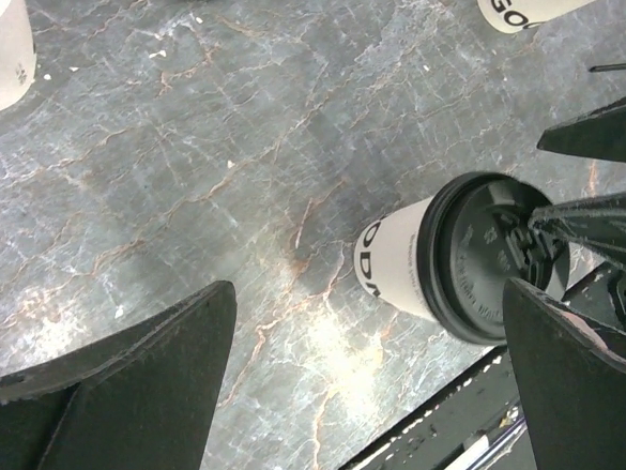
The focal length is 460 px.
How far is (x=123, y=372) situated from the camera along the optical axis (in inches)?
3.44

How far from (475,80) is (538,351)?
0.31m

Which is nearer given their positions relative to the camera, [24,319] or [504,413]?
[24,319]

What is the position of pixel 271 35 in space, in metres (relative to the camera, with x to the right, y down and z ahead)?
(-0.027, -0.131, 0.308)

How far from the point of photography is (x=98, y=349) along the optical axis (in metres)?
0.10

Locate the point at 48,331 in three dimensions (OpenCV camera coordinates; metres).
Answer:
(-0.138, 0.051, 0.263)

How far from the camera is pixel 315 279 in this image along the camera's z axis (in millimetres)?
313

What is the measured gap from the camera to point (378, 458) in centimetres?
32.3

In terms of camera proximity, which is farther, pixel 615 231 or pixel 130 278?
pixel 130 278

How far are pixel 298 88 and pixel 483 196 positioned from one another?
0.15 m

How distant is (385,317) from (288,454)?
110mm

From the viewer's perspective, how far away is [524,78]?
1.253ft

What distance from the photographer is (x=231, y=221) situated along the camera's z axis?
29.6 cm

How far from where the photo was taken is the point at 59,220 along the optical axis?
26.7cm

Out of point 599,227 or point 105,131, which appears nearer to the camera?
point 599,227

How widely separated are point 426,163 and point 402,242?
0.12m

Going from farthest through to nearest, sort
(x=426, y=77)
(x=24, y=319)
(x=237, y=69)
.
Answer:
(x=426, y=77)
(x=237, y=69)
(x=24, y=319)

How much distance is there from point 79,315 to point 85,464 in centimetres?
21.2

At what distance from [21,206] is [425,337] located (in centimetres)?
26.5

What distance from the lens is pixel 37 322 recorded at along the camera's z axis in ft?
0.86

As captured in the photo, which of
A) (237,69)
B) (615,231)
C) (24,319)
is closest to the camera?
(615,231)

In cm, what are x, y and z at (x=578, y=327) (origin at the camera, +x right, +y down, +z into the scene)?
(5.8, 2.0, 9.4)

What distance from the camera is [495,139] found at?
368 mm
